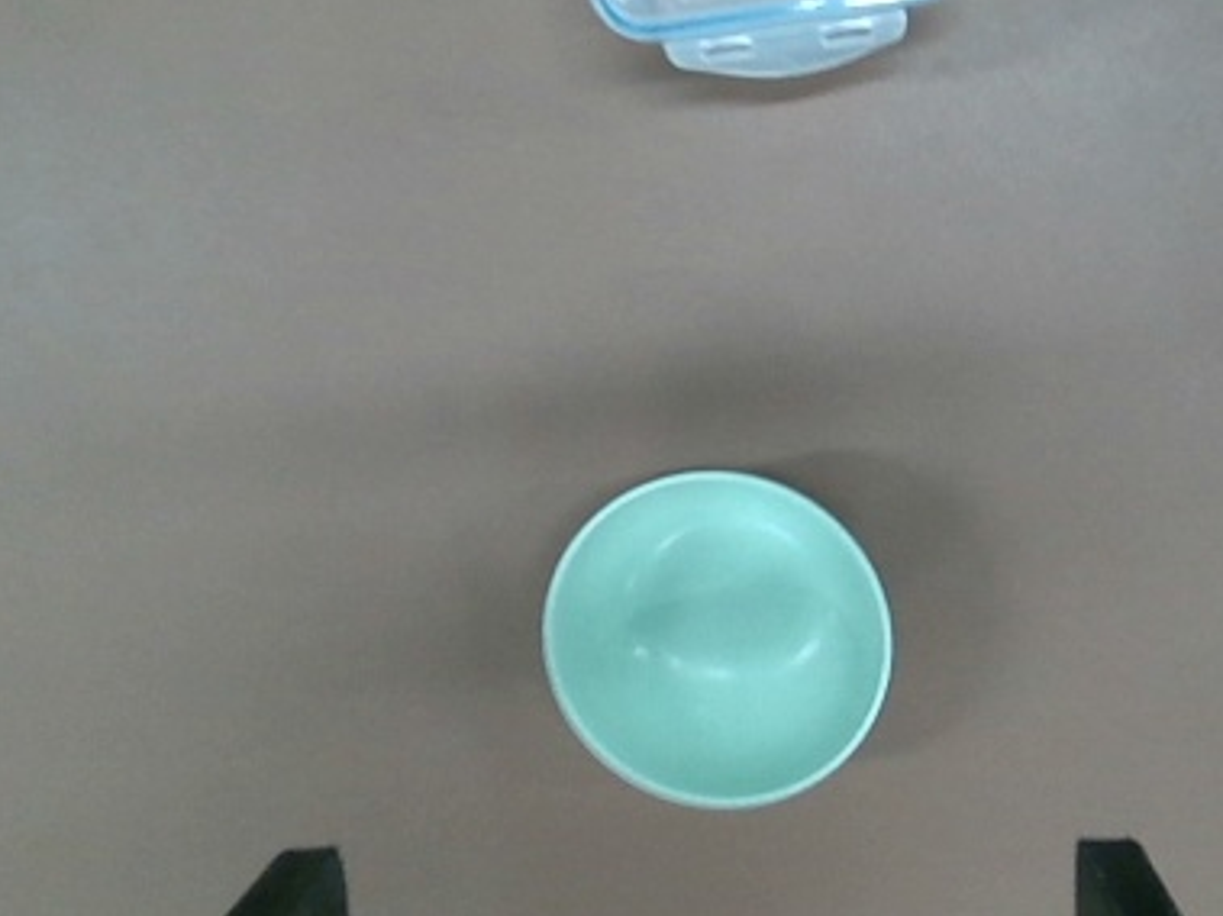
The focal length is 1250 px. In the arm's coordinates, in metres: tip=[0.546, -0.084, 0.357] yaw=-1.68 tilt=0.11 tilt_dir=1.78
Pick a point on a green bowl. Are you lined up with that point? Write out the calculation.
Green bowl: at (717, 640)
Where the gripper would land: (854, 426)
Error right in the picture ≈ -0.058 m
Error up in the picture ≈ -0.091 m
Picture right, in the arm's axes = (cos(yaw), sin(yaw)) = (cos(-1.68), sin(-1.68)) = (-0.109, -0.994)
Picture up, in the arm's axes = (-sin(yaw), cos(yaw)) = (0.994, -0.109)
Move = error right × picture right + error up × picture up = -0.058 × (-0.109, -0.994) + (-0.091) × (0.994, -0.109) = (-0.084, 0.068) m
Goal = tip + move = (0.546, -0.084) + (-0.084, 0.068) = (0.462, -0.016) m
Distance to move = √((-0.084)² + 0.068²) = 0.108 m
Lined up (within 0.02 m)? 0.108 ≥ 0.02, so no
